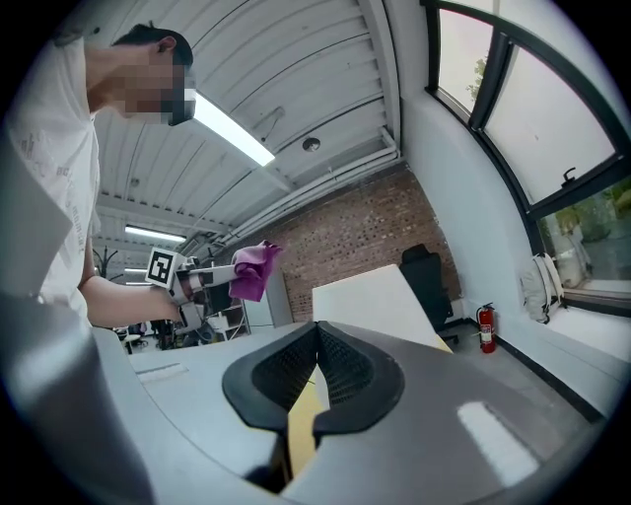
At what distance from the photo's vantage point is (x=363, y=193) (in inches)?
86.93

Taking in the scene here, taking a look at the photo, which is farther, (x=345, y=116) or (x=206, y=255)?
(x=206, y=255)

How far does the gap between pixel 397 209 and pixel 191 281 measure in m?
2.314

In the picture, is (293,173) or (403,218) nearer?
(403,218)

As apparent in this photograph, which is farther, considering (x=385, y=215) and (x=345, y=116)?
(x=385, y=215)

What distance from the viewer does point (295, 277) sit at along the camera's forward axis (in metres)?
2.541

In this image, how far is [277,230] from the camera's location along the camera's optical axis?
2823 mm

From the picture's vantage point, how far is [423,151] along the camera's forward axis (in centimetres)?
135.2

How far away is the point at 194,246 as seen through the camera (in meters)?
2.900

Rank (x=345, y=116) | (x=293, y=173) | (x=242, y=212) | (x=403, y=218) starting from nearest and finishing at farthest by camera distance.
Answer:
1. (x=345, y=116)
2. (x=403, y=218)
3. (x=293, y=173)
4. (x=242, y=212)

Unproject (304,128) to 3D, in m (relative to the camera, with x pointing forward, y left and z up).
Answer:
(1.546, 0.174, 1.481)

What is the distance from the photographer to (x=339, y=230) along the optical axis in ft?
7.572

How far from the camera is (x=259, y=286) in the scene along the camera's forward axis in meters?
0.237

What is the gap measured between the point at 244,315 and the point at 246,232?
1726 millimetres

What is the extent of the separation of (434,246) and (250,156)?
8.176 ft

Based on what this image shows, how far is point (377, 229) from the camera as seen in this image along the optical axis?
2.071 metres

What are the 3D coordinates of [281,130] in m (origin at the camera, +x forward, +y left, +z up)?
(1.491, 0.442, 1.419)

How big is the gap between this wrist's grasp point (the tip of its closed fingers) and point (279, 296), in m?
2.406

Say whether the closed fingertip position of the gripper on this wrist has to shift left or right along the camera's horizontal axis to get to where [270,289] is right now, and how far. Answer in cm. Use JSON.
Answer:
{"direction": "left", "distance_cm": 71.9}

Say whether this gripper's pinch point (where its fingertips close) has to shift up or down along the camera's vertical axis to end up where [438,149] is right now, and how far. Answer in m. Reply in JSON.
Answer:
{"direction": "up", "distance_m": 1.025}

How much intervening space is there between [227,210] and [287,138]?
1.856 metres

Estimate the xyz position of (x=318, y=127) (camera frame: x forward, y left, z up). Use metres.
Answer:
(1.576, -0.008, 1.523)

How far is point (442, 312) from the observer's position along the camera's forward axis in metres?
1.126

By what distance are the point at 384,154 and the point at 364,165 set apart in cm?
31.5

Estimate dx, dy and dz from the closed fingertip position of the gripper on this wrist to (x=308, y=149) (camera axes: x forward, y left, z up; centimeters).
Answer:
(134.0, 10.4, 113.3)

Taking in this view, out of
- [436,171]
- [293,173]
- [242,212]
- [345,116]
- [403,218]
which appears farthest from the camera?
[242,212]

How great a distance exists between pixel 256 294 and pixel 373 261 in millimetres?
2021
